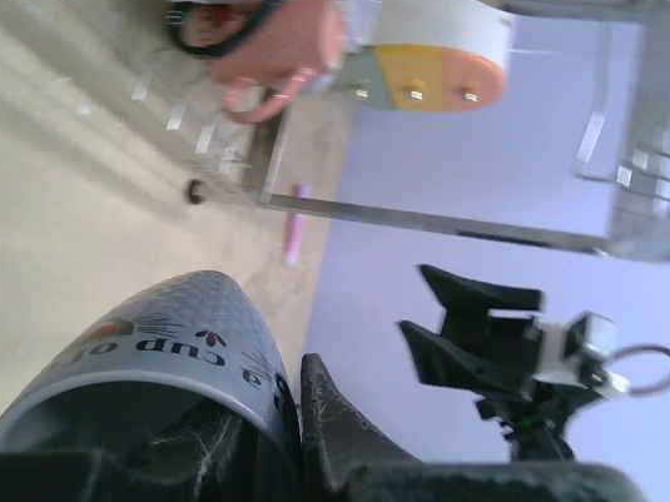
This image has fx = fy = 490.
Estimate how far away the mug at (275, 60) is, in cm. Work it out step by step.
True size: about 9.9 cm
Edge pixels: (224, 99), (342, 12)
Apparent size = sqrt((342 - 224)^2 + (99 - 12)^2) = 147 px
Depth = focal length * true size / apparent size = 490 * 9.9 / 147 = 33.0 cm
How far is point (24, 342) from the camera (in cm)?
30.0
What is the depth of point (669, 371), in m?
0.76
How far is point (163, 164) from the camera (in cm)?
39.9
